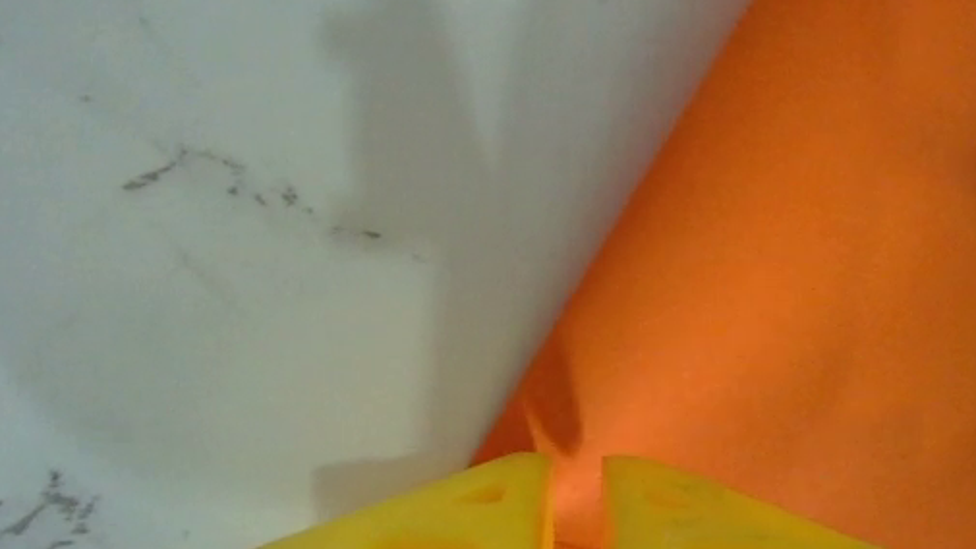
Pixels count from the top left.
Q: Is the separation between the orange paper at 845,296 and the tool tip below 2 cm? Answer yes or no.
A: No
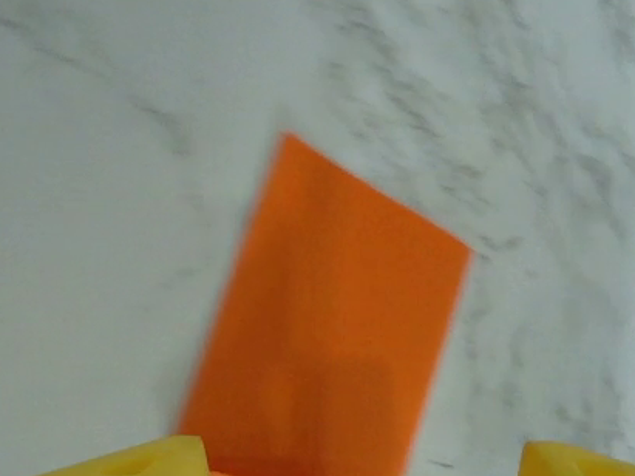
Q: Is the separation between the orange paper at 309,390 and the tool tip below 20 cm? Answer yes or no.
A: Yes
